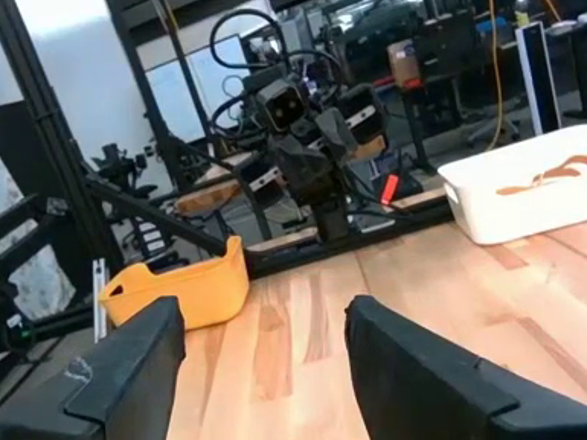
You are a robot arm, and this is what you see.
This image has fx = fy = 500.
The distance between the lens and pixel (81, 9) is three hundred sixty-nine centimetres.
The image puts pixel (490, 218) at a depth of sixty-two centimetres.
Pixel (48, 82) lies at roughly seventy-two centimetres from the camera.
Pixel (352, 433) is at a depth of thirty-eight centimetres.
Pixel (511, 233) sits sixty-two centimetres from the camera.
